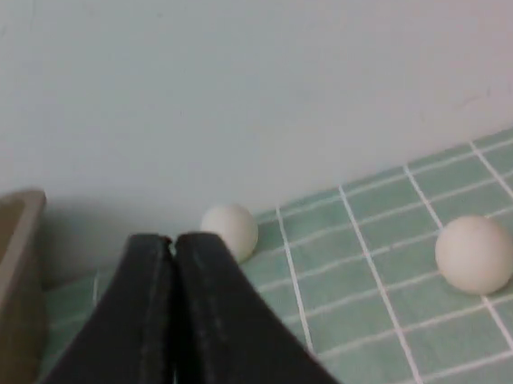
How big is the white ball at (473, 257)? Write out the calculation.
True size ≈ 4.1 cm
Endpoints: (458, 289), (492, 221)
Size in pixels = √((492 - 458)² + (289 - 221)²) = 76 px
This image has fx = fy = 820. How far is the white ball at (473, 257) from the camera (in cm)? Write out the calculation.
Depth = focal length · true size / size in pixels = 820 · 4.1 / 76 = 44.2 cm
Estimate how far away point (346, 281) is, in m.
0.499
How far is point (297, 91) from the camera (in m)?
0.589
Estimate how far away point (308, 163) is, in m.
0.608
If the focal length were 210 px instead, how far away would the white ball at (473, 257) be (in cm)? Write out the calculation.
Depth = focal length · true size / size in pixels = 210 · 4.1 / 76 = 11.3 cm
